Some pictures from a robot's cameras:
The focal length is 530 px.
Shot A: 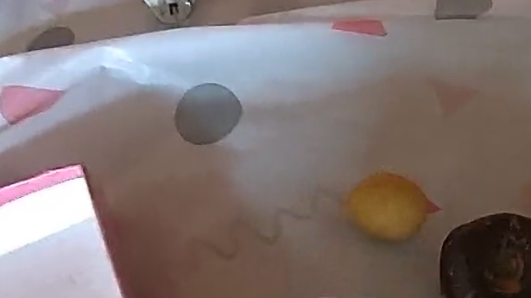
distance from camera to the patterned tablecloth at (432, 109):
9.5 in.
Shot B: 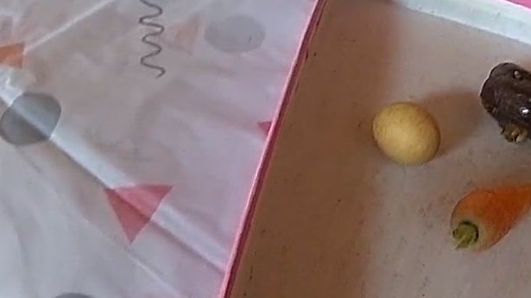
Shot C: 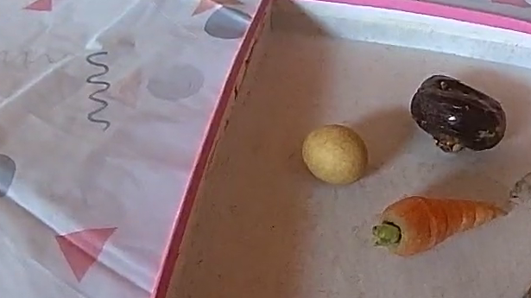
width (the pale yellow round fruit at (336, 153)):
1.1 in.
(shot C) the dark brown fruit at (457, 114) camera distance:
9.0 in.
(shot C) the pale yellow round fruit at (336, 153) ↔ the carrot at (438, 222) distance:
2.0 in.
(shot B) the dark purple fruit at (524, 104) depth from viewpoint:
8.7 in.
